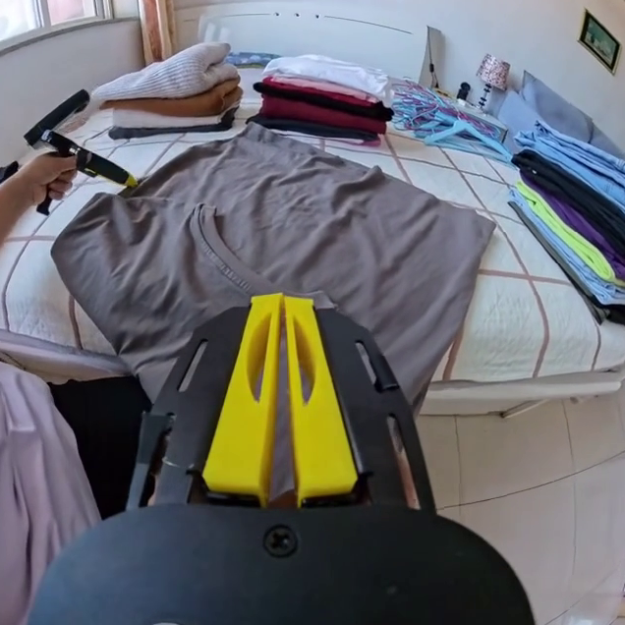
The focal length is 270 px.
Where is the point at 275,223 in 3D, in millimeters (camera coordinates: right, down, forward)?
(-52, -129, 384)

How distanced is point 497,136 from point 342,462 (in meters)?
1.300

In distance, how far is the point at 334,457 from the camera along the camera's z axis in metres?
0.062

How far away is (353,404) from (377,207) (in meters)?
0.430

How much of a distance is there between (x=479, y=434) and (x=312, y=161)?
3.216 feet

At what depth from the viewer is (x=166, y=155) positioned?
1.684 feet

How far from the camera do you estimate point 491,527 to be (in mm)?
630

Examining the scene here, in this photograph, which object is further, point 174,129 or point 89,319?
point 174,129

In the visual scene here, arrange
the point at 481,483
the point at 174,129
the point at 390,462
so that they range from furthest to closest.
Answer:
the point at 481,483
the point at 174,129
the point at 390,462

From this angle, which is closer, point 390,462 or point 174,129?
point 390,462

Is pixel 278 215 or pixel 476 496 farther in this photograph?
pixel 476 496

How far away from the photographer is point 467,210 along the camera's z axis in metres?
0.473

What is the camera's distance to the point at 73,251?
0.304 m

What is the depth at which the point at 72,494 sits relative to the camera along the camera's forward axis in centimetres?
16.4

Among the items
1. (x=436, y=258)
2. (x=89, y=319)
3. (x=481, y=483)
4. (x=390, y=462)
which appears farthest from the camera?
(x=481, y=483)

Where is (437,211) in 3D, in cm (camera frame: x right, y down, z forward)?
(23.2, -18.7, 46.6)

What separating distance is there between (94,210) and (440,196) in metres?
0.630

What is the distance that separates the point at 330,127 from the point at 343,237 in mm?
388

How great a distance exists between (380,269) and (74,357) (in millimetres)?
497

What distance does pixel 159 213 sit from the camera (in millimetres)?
363

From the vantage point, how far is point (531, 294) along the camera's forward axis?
1.276ft

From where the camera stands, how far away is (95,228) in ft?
1.044

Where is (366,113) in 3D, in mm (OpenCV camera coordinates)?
(131, -459, 543)
